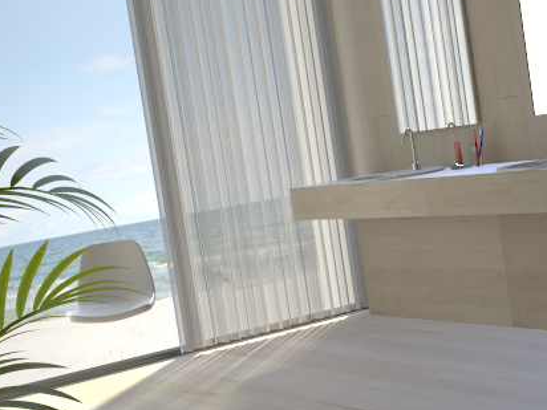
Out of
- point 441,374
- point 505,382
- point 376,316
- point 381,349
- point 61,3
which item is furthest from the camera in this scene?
point 61,3

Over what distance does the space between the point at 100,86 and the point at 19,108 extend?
1103 millimetres

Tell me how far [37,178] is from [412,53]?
10.7 meters

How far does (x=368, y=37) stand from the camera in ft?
21.0

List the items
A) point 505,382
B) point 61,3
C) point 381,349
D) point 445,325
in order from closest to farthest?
point 505,382
point 381,349
point 445,325
point 61,3

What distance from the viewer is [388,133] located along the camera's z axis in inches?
251

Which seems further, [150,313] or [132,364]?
[150,313]

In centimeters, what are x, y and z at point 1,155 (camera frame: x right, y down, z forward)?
(-47, -9, 210)

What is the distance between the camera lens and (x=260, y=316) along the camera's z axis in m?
6.32

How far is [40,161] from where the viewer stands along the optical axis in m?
2.14

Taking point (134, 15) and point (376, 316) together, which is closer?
point (134, 15)

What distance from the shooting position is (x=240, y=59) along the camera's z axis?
20.5 ft

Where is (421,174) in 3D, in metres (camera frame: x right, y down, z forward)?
(0.71, -0.15, 5.61)

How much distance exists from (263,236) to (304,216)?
260 mm

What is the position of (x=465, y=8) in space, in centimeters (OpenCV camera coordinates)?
(93, -96, 566)

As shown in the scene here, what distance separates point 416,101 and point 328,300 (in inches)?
48.5

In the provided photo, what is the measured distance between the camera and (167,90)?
6.10m

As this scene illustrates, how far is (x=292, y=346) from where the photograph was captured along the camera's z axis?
592 centimetres

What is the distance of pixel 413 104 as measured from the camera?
609 cm

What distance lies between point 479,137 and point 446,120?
238 millimetres

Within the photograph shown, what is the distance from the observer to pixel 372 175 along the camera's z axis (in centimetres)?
609

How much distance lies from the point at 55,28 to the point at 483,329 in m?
11.6
